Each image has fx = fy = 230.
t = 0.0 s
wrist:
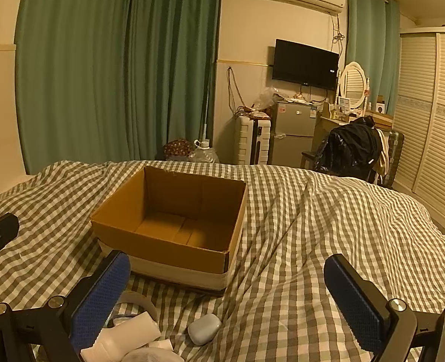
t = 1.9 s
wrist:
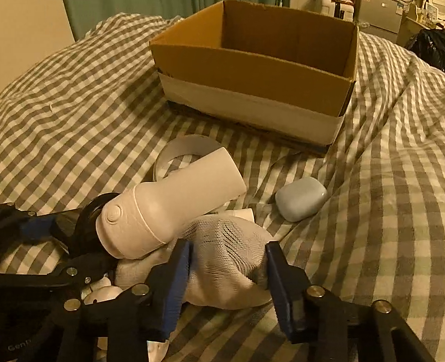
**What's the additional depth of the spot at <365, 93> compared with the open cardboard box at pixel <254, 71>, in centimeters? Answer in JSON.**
{"value_cm": 8.3}

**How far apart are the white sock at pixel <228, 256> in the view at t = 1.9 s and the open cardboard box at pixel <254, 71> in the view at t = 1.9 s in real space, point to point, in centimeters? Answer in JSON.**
{"value_cm": 16.3}

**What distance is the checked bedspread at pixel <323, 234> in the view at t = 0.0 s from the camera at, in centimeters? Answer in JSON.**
{"value_cm": 36.5}

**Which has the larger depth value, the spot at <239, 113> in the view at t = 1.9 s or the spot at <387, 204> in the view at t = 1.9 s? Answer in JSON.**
{"value": "spot at <239, 113> in the view at t = 1.9 s"}

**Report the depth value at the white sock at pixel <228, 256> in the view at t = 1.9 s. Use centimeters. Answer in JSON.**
{"value_cm": 10.7}

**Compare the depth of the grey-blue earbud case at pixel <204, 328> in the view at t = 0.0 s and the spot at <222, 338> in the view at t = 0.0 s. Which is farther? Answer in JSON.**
{"value": "grey-blue earbud case at pixel <204, 328> in the view at t = 0.0 s"}

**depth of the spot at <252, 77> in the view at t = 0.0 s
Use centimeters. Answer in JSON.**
{"value_cm": 216.8}

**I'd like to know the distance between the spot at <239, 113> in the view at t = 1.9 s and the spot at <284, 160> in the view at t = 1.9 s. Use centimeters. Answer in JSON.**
{"value_cm": 6.9}

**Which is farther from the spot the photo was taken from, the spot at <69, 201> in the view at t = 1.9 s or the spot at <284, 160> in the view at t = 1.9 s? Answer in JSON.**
{"value": "spot at <284, 160> in the view at t = 1.9 s"}

